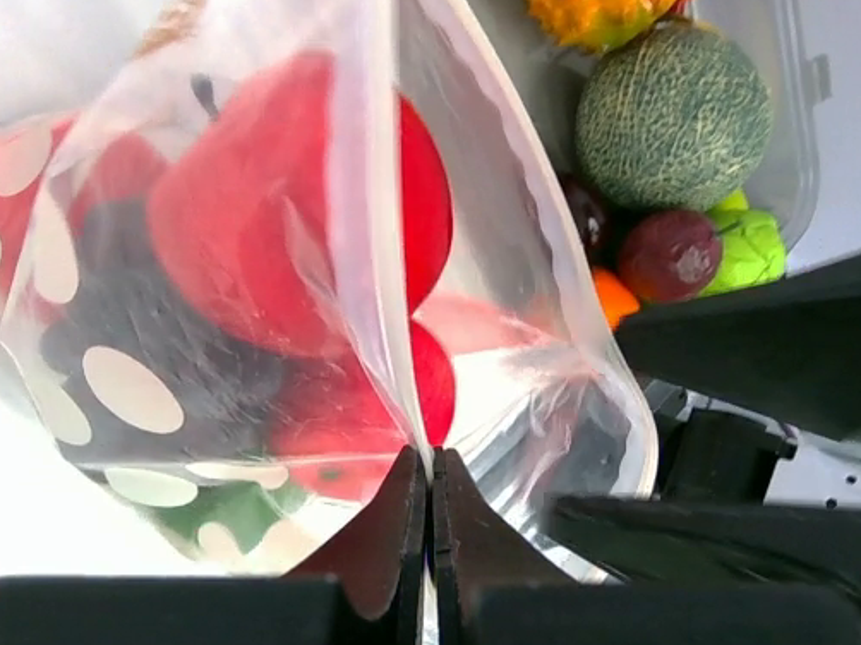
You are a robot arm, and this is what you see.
the netted green melon @ x=674, y=107 measured width - 5 in
the pineapple depth estimate - 14 in
viewer distance to the red apple @ x=671, y=256 - 16 in
distance from the red apple @ x=671, y=256 to the netted green melon @ x=674, y=107 - 3 in
